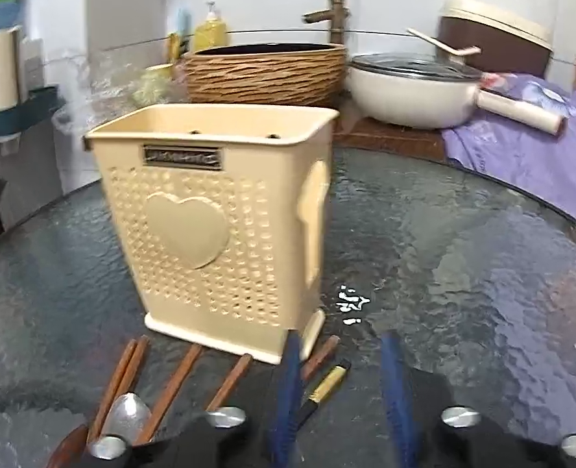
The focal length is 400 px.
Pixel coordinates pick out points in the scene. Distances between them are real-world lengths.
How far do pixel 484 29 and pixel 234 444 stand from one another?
3.137ft

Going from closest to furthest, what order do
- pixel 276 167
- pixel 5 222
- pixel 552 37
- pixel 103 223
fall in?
pixel 276 167 < pixel 103 223 < pixel 5 222 < pixel 552 37

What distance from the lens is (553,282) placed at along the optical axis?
1.046 ft

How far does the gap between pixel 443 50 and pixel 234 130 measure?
696 millimetres

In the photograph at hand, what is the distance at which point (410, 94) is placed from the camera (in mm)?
675

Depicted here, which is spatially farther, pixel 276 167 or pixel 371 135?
pixel 371 135

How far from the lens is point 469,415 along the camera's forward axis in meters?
0.074

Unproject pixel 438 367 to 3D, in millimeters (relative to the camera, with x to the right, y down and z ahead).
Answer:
(102, 93, 250)

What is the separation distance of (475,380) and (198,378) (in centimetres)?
18.9

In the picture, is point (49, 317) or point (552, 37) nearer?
point (49, 317)

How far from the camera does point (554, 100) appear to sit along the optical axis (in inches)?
23.16

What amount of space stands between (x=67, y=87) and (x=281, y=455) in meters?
1.016

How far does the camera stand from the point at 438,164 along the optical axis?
1.941 ft

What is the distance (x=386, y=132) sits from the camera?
73.2 centimetres

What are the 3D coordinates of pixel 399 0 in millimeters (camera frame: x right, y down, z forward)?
(295, -660, 954)

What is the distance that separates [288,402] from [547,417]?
8.34 inches

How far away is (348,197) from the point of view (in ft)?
1.606

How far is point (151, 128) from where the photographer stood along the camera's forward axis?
0.271m

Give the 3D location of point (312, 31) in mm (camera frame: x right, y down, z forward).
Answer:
(56, -585, 1050)

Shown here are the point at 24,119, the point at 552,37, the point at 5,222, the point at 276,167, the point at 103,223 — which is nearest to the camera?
the point at 276,167

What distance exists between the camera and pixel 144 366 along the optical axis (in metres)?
0.263

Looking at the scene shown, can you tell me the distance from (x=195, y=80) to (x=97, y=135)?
2.109ft
